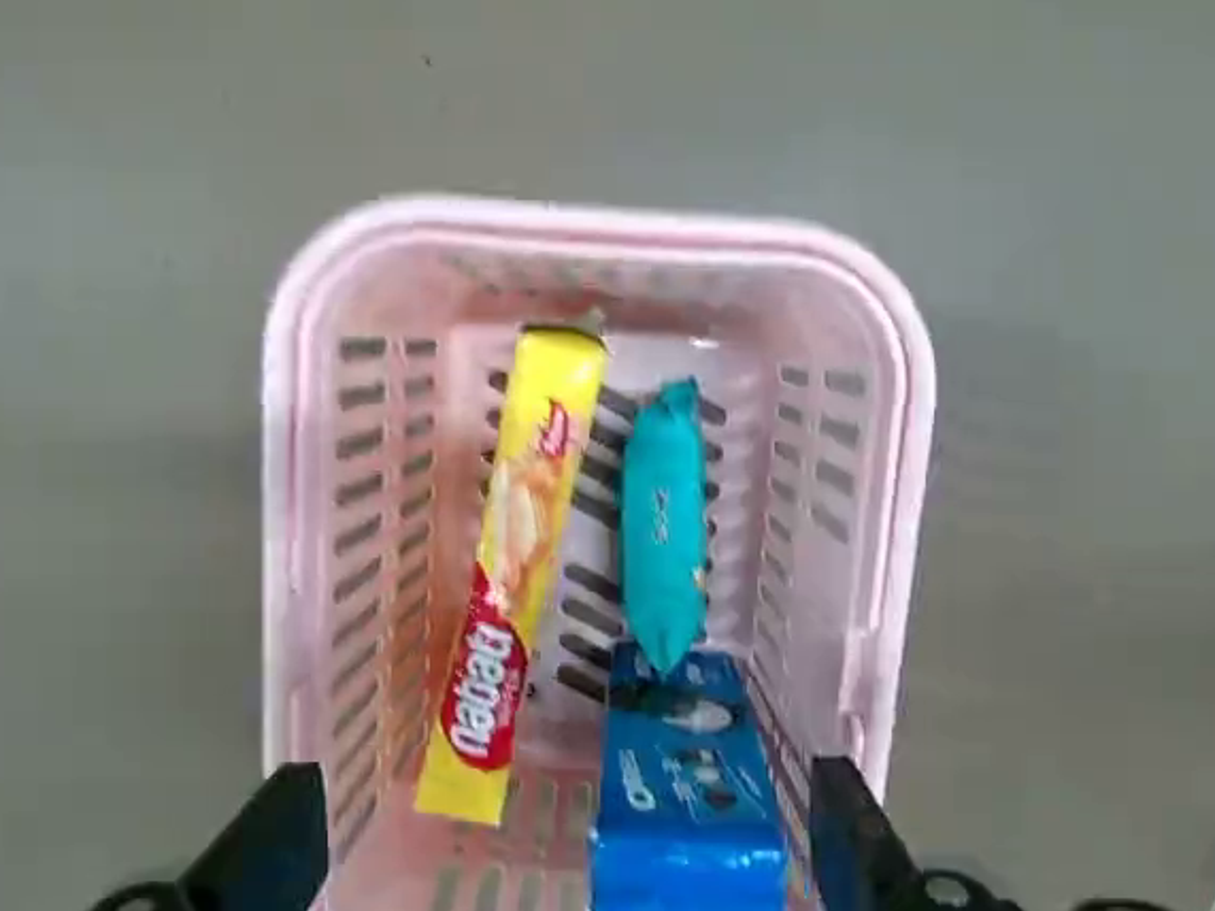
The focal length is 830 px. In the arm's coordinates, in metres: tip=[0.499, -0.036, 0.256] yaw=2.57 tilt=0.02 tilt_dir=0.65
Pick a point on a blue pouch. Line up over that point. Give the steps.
Blue pouch: pixel (662, 462)
Going straight down, the gripper lands at: (607, 517)
Offset right in the image ≈ 0.025 m
Offset up in the image ≈ 0.033 m
Image right, in the arm's axes = (cos(yaw), sin(yaw)) = (cos(2.57), sin(2.57)) = (-0.841, 0.541)
Image up, in the arm's axes = (-sin(yaw), cos(yaw)) = (-0.541, -0.841)
Move = offset right × image right + offset up × image up = 0.025 × (-0.841, 0.541) + 0.033 × (-0.541, -0.841) = (-0.039, -0.014) m
New position = tip + move = (0.499, -0.036) + (-0.039, -0.014) = (0.460, -0.050) m
Distance to move = √((-0.039)² + (-0.014)²) = 0.041 m
Lined up before moving (within 0.02 m)? 0.041 ≥ 0.02, so no
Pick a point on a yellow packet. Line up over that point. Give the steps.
Yellow packet: pixel (558, 360)
Going straight down, the gripper lands at: (607, 517)
Offset right in the image ≈ -0.014 m
Offset up in the image ≈ 0.075 m
Image right, in the arm's axes = (cos(yaw), sin(yaw)) = (cos(2.57), sin(2.57)) = (-0.841, 0.541)
Image up, in the arm's axes = (-sin(yaw), cos(yaw)) = (-0.541, -0.841)
Move = offset right × image right + offset up × image up = -0.014 × (-0.841, 0.541) + 0.075 × (-0.541, -0.841) = (-0.029, -0.071) m
New position = tip + move = (0.499, -0.036) + (-0.029, -0.071) = (0.470, -0.107) m
Distance to move = √((-0.029)² + (-0.071)²) = 0.077 m
Lined up before moving (within 0.02 m)? 0.077 ≥ 0.02, so no
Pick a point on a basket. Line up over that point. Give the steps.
Basket: pixel (396, 313)
Going straight down, the gripper lands at: (607, 517)
Offset right in the image ≈ -0.075 m
Offset up in the image ≈ 0.094 m
Image right, in the arm's axes = (cos(yaw), sin(yaw)) = (cos(2.57), sin(2.57)) = (-0.841, 0.541)
Image up, in the arm's axes = (-sin(yaw), cos(yaw)) = (-0.541, -0.841)
Move = offset right × image right + offset up × image up = -0.075 × (-0.841, 0.541) + 0.094 × (-0.541, -0.841) = (0.012, -0.120) m
New position = tip + move = (0.499, -0.036) + (0.012, -0.120) = (0.511, -0.156) m
Distance to move = √(0.012² + (-0.120)²) = 0.121 m
Lined up before moving (within 0.02 m)? 0.121 ≥ 0.02, so no
